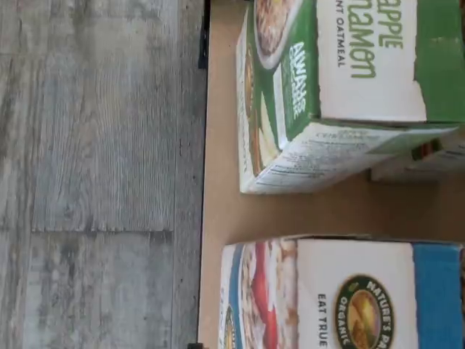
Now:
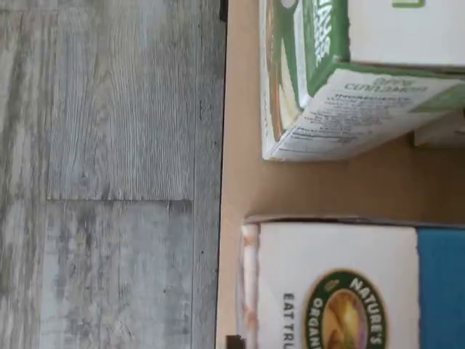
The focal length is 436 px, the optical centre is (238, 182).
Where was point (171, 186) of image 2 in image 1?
[153, 217]
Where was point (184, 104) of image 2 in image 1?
[165, 142]
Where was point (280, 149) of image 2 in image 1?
[258, 183]
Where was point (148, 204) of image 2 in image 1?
[130, 235]
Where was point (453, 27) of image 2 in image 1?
[395, 93]
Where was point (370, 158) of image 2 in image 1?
[334, 191]
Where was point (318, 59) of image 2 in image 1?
[296, 114]
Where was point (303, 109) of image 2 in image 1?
[281, 150]
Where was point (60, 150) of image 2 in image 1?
[46, 184]
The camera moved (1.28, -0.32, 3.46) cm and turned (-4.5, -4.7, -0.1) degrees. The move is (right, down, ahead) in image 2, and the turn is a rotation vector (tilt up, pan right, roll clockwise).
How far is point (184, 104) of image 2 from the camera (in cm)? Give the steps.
Same point in image 1: (165, 142)
Lens distortion: small
Corrected for the turn = (165, 142) rotated by (4.5, 4.7, 0.1) degrees = (201, 108)
Disparity in x = 201 - 184 = 17 px
Pixels from centre = 201 - 238 = -37 px
Depth = (focal length × move right - pixels from centre × move ahead) / disparity = (436 × 1.28 - (-37) × 3.46) / 17 = (558.08 - (-128.02)) / 17 = 686.1 / 17 = 40.4 cm
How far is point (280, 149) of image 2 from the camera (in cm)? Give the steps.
Same point in image 1: (258, 183)
Lens distortion: small
Corrected for the turn = (258, 183) rotated by (4.5, 4.7, 0.1) degrees = (294, 149)
Disparity in x = 294 - 280 = 14 px
Pixels from centre = 294 - 238 = 56 px
Depth = (focal length × move right - pixels from centre × move ahead) / disparity = (436 × 1.28 - 56 × 3.46) / 14 = (558.08 - 193.76) / 14 = 364.32 / 14 = 26.0 cm
